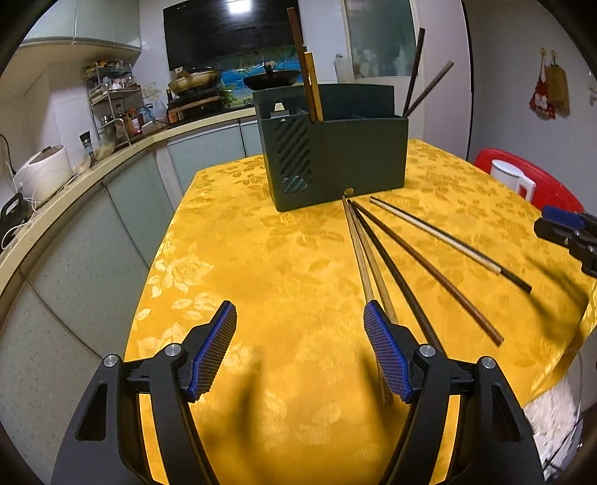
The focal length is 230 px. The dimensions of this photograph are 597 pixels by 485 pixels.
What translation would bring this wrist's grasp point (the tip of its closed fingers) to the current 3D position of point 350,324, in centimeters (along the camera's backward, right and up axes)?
(-3.7, 4.0, -2.4)

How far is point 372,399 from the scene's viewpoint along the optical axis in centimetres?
11.9

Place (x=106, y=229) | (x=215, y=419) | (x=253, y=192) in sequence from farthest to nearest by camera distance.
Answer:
1. (x=106, y=229)
2. (x=253, y=192)
3. (x=215, y=419)

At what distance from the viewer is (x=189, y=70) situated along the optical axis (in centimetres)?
86.4

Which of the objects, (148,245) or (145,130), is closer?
(148,245)

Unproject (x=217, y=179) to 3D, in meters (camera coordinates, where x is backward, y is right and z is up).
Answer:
(-0.455, -0.172, 0.146)

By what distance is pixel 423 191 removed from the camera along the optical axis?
32.1 cm

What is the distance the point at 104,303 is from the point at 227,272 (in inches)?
21.56

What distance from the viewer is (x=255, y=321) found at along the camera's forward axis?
17.9 cm

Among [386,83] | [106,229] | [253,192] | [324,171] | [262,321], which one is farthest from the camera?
[386,83]

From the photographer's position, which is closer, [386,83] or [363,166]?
[363,166]

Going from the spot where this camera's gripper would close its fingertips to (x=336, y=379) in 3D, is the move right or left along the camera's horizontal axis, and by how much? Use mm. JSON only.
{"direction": "right", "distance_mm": 26}

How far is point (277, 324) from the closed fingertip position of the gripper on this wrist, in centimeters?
5.4

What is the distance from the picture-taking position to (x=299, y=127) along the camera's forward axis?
245 millimetres

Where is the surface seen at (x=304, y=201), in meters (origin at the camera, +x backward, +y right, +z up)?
(-0.309, 0.009, 0.063)

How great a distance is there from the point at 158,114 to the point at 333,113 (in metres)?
1.462

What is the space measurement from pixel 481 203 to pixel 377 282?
0.871 ft

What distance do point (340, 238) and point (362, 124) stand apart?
0.498 ft

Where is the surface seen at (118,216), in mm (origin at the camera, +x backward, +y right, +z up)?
(-600, -609, 105)

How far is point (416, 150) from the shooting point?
0.501 metres

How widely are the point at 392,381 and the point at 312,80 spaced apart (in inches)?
10.26

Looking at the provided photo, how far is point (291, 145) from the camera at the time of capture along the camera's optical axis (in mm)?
257

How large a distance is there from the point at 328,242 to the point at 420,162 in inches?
13.59

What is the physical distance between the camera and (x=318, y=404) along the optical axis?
0.398 feet

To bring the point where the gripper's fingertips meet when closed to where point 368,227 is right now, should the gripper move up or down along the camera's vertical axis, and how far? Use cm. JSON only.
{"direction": "up", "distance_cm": 5.8}

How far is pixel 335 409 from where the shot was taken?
118mm

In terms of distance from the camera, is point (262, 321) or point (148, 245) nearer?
point (262, 321)
